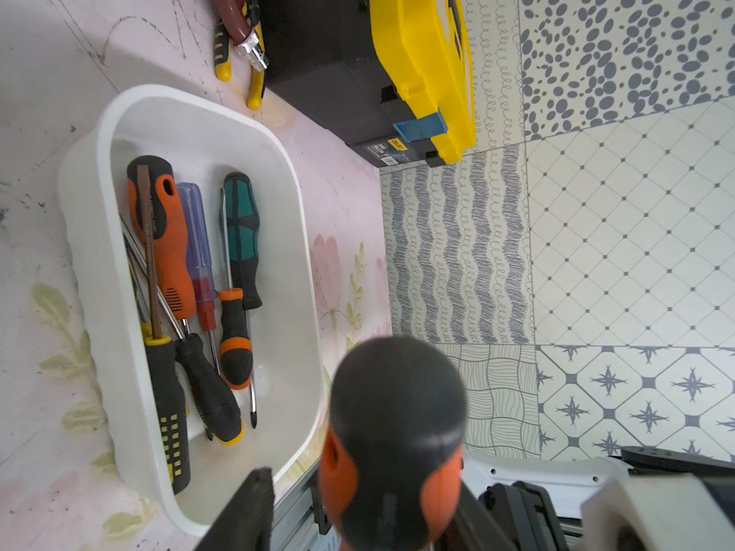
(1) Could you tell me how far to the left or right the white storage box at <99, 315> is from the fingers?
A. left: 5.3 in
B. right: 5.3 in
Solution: A
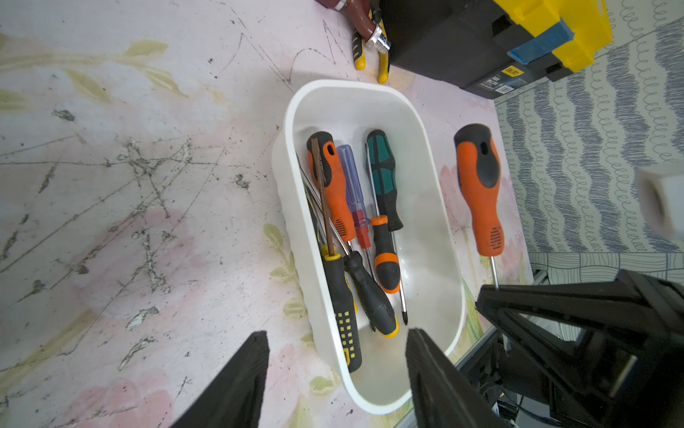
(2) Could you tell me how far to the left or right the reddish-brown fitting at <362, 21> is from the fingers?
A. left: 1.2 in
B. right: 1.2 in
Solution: B
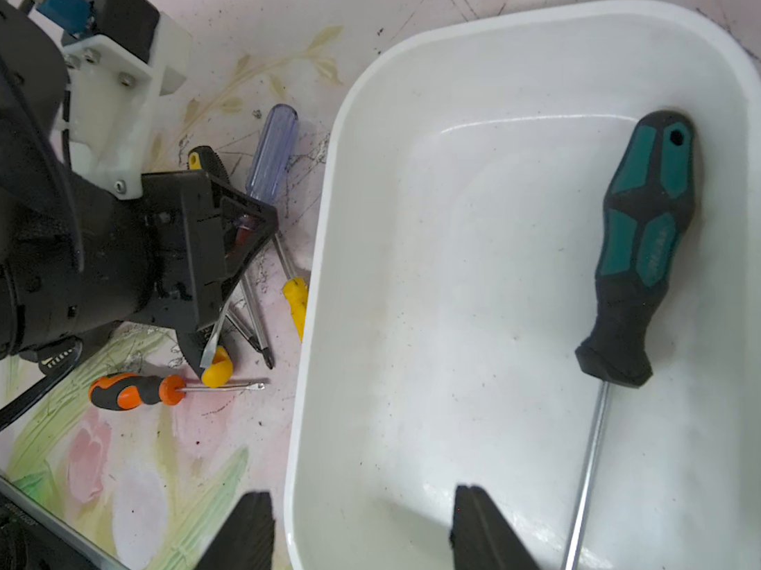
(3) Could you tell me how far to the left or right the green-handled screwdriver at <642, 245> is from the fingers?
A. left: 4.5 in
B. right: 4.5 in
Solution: B
